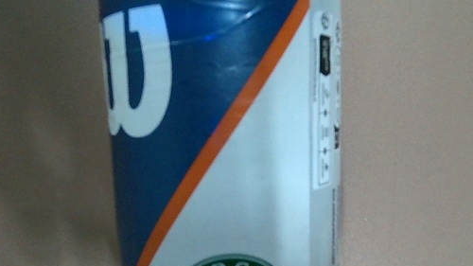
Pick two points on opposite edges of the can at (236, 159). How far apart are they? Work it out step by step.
Actual size: about 7.0 cm
Edge pixels: (113, 159), (340, 159)
Apparent size = 340 - 113 = 227 px
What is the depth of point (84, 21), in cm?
15.6
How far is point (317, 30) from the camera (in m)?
0.103
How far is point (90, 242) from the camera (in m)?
0.166
